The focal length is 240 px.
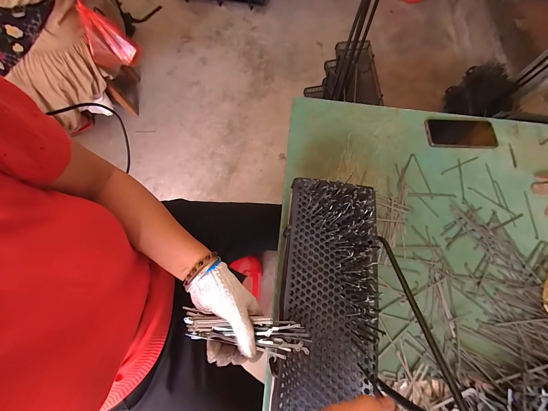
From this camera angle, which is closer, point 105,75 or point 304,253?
point 304,253

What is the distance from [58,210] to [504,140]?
2.815 feet

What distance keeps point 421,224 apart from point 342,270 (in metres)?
0.24

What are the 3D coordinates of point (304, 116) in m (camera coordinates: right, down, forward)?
(0.075, -0.219, 0.582)

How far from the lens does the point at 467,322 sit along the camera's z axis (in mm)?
437

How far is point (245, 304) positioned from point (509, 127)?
757mm

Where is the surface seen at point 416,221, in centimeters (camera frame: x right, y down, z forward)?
(30.0, 3.4, 49.8)

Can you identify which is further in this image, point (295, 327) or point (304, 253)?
point (304, 253)

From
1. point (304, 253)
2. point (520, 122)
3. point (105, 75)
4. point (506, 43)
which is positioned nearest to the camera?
point (304, 253)

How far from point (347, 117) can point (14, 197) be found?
592 millimetres

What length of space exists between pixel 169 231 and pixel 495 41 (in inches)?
76.03

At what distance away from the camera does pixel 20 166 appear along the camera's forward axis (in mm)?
200

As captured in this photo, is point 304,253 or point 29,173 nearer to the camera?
point 29,173

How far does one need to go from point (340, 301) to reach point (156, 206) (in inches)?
12.20

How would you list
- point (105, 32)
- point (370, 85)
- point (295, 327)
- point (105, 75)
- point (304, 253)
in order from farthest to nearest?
point (370, 85), point (105, 75), point (105, 32), point (304, 253), point (295, 327)

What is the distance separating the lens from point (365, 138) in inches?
22.21

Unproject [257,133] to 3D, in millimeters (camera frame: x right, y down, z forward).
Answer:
(-89, -392, 1289)

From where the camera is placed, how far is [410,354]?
0.41 metres

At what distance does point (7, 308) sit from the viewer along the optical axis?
0.18 metres

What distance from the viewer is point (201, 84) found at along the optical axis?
146.6 cm

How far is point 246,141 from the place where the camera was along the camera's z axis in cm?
127.0

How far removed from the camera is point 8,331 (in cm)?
18.2

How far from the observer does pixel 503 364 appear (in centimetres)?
41.2
